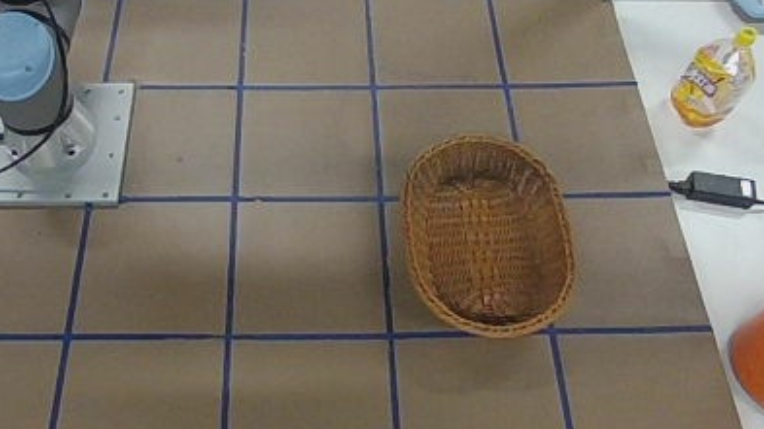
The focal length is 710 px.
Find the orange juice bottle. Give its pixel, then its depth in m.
(716, 74), 1.259 m
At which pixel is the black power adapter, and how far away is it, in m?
(733, 191), 1.255 m
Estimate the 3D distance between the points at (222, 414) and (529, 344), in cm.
46.0
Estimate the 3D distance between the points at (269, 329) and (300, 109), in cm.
42.0
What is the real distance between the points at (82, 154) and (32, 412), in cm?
43.0
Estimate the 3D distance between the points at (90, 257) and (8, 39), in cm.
34.5
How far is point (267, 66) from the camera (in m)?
1.32
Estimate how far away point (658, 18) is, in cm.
148.8
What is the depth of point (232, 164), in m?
1.22
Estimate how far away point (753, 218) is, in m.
1.25
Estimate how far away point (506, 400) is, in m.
1.01
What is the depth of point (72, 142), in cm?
117.2
